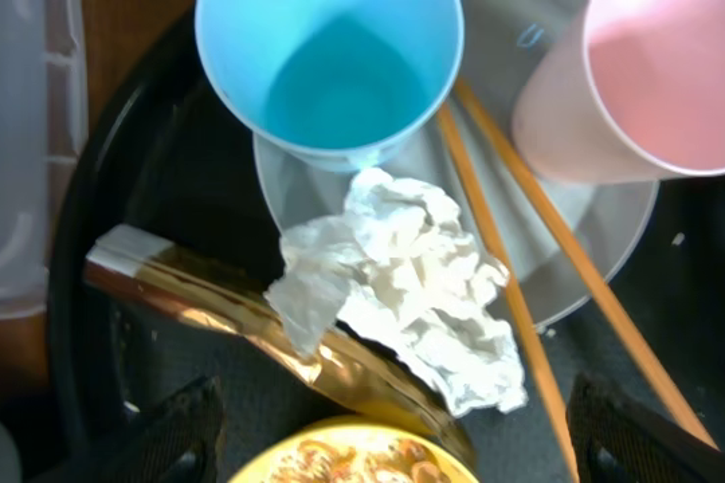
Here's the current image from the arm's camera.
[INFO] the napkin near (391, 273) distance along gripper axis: 3.0 in
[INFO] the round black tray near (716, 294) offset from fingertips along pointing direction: 4.7 in
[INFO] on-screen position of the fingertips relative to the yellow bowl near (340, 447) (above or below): above
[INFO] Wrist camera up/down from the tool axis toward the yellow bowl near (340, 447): down
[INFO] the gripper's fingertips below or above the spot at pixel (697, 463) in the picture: above
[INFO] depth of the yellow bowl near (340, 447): 7.7 in
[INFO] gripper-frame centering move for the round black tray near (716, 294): right by 6.5 in and down by 2.0 in
